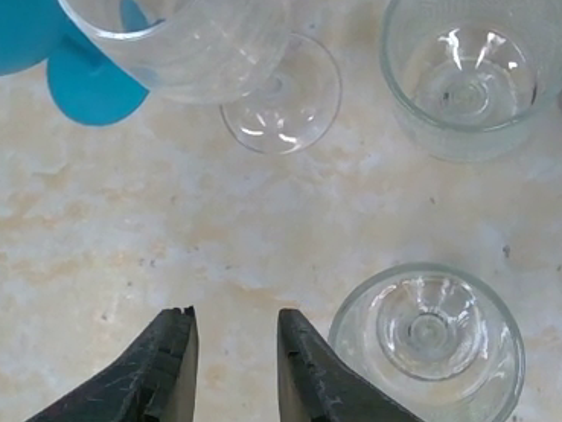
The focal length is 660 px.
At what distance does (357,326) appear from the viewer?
34.9cm

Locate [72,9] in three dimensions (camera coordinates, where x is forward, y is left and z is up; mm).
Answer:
(202, 65, 62)

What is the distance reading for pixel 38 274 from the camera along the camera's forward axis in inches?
15.67

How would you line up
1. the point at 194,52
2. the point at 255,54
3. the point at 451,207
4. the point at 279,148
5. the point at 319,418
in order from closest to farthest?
the point at 319,418, the point at 194,52, the point at 255,54, the point at 451,207, the point at 279,148

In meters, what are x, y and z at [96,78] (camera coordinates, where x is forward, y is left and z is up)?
(0.396, 0.112, 0.080)

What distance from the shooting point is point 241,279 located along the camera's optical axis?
36.8 centimetres

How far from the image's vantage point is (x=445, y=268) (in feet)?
1.120

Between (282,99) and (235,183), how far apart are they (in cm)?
5.4

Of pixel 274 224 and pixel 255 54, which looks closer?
pixel 255 54

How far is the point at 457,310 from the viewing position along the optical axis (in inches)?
13.29

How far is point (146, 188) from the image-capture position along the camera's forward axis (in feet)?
1.266

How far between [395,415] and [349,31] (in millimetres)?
304

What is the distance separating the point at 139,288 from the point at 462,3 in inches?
9.11

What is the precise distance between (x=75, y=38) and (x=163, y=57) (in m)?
0.208

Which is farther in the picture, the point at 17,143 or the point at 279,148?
the point at 17,143

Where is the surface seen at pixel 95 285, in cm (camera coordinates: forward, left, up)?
(38.8, 11.2, -4.5)

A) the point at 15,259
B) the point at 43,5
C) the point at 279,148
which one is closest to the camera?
the point at 43,5

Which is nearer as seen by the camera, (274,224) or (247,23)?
(247,23)

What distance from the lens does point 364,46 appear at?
362 mm

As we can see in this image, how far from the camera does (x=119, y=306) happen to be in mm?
384

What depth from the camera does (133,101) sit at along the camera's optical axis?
1.280ft

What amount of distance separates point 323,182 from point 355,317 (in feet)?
0.245

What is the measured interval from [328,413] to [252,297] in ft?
0.921
